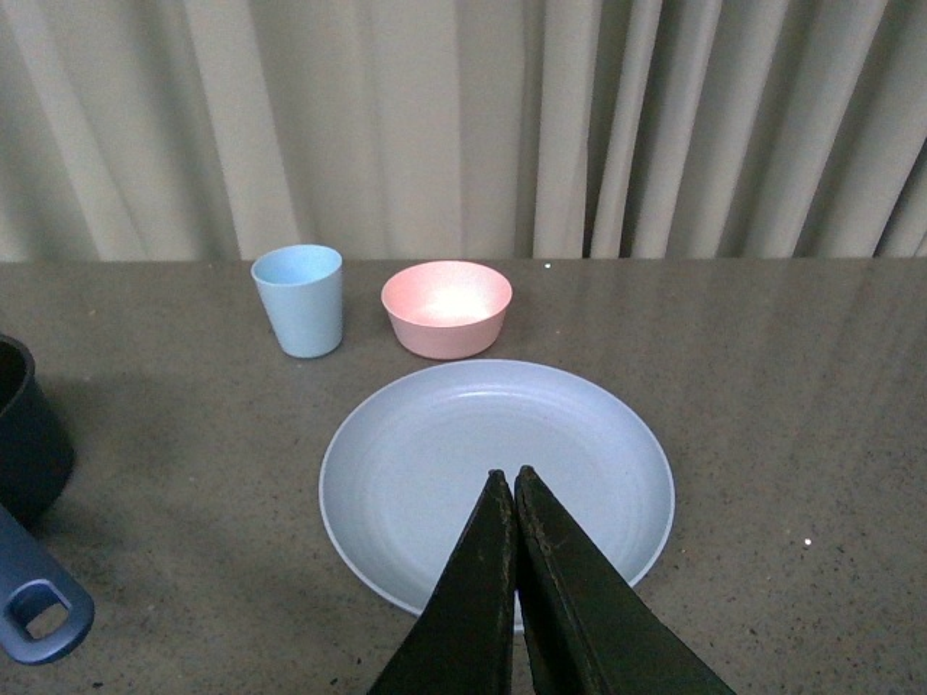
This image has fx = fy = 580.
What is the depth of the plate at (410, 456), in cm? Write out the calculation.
True span ≈ 22.0 cm
Edges: (320, 505), (665, 456)
Span in the image = sqrt((665 - 320)^2 + (505 - 456)^2) = 348 px
Depth = focal length * true span / span in the image = 580 * 22.0 / 348 = 36.7 cm
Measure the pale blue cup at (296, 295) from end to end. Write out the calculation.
True span ≈ 10.2 cm
Edges: (295, 245), (298, 356)
Span in the image = sqrt((298 - 295)^2 + (356 - 245)^2) = 111 px
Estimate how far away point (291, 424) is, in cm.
44.5
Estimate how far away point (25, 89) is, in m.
0.592
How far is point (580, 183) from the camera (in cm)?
62.6
